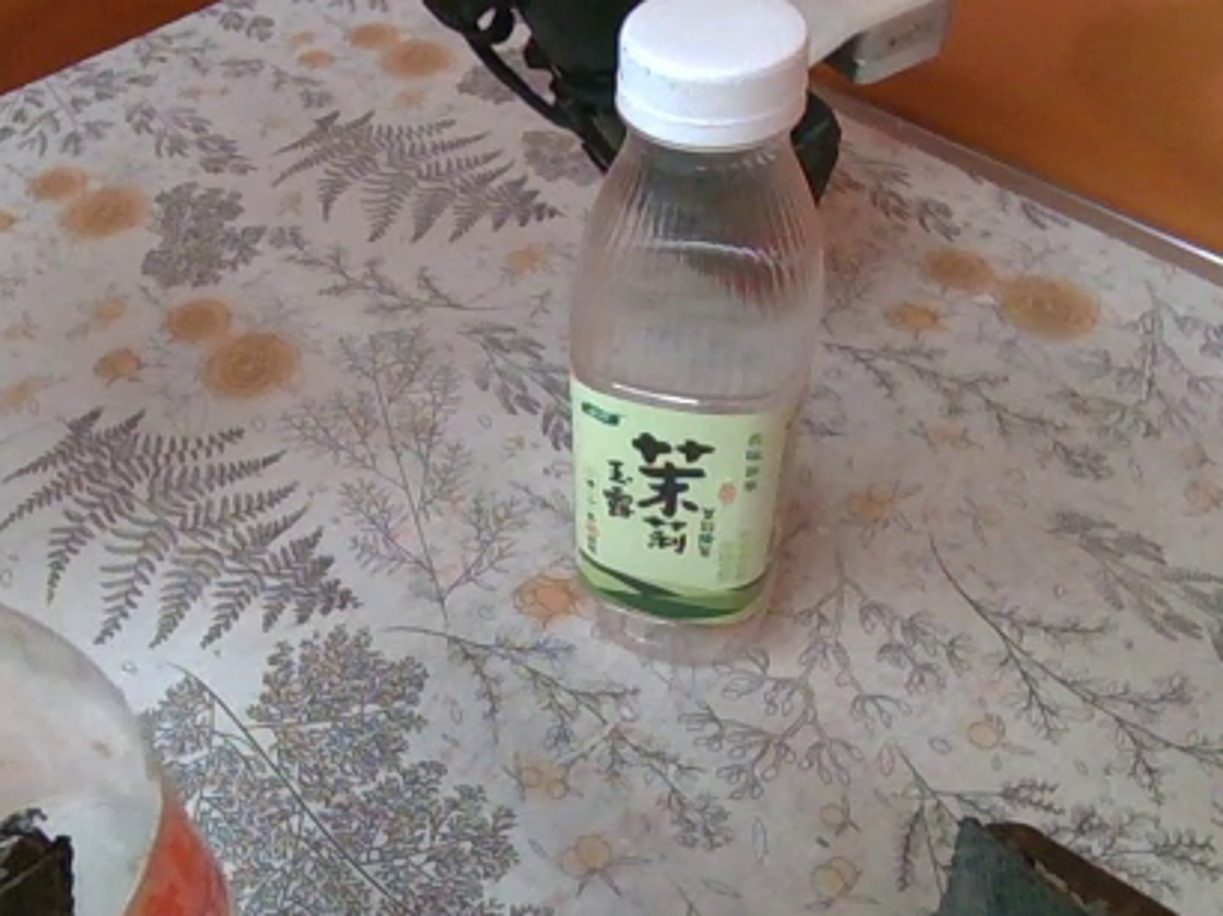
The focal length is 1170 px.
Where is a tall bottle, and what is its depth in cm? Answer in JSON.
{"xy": [699, 267], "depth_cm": 26.3}
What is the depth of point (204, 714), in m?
0.375
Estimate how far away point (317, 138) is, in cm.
59.8
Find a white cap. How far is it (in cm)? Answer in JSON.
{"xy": [711, 73], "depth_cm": 23.2}
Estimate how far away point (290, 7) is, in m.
0.697
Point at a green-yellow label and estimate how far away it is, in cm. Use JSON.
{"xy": [678, 490], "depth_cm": 30.8}
